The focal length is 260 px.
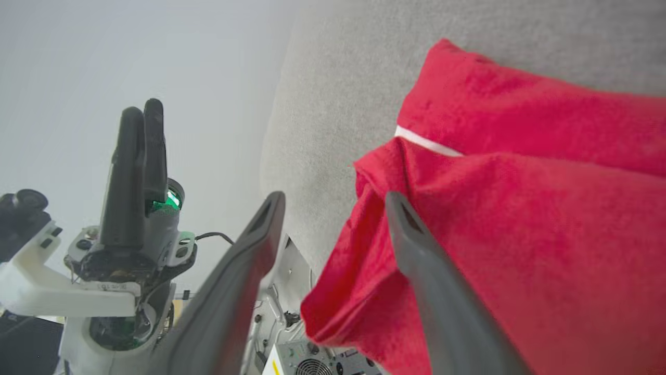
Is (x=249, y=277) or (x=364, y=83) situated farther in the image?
(x=364, y=83)

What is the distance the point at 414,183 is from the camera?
4.98 inches

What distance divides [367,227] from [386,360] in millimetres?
71

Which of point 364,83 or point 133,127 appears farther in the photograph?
point 364,83

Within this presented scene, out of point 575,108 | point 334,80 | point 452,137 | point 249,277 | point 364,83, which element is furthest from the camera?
point 334,80

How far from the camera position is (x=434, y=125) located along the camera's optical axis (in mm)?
137

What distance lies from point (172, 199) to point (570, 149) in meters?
0.275

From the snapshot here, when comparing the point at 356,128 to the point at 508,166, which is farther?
the point at 356,128

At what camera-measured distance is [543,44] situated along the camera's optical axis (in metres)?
0.107

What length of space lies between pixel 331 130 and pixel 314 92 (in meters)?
0.080

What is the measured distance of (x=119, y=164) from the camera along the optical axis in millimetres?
149

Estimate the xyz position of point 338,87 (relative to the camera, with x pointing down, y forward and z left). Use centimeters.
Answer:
(-10.0, 26.3, -0.8)

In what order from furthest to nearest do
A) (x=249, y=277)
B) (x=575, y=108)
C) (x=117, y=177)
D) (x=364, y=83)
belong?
(x=364, y=83) > (x=117, y=177) > (x=575, y=108) > (x=249, y=277)

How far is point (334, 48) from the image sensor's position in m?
0.284

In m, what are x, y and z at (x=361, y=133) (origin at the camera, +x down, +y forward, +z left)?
(-0.044, 0.221, -0.026)

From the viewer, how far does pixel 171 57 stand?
56.7 centimetres

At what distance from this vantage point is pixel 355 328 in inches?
5.51

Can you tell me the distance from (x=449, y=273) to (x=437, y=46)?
5.27 inches

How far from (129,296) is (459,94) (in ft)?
0.747

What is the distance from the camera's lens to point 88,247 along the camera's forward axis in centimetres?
16.7

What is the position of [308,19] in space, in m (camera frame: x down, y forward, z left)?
(-0.249, 0.380, 0.035)

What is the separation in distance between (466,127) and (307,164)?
0.215 metres

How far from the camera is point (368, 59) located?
22.3 cm
